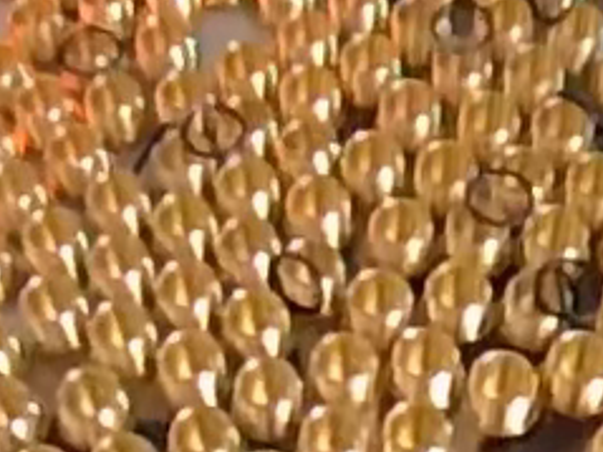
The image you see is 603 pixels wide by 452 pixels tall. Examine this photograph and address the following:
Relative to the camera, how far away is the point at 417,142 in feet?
1.508

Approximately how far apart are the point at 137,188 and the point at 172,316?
42 mm

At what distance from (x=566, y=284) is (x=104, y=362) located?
0.431 feet

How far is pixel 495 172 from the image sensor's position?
449 millimetres

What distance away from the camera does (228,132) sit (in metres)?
0.461

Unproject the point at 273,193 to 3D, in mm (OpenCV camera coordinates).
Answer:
(-8, -10, 452)

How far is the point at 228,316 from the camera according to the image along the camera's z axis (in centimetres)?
43.0

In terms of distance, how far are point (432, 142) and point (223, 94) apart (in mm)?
66

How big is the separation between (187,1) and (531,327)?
157 mm

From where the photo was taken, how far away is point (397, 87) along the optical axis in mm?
469

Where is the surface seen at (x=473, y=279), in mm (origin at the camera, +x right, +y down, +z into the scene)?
(49, 15, 435)

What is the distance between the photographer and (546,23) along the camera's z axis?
47.7 centimetres

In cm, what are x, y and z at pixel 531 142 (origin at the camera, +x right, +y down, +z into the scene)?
(6.9, -2.5, 45.8)

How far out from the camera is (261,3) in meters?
0.497

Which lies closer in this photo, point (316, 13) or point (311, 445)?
point (311, 445)

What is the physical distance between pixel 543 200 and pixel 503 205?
1.2 centimetres

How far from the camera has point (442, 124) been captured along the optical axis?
0.463 metres

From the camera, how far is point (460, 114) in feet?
1.523

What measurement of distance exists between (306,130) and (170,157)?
0.042m
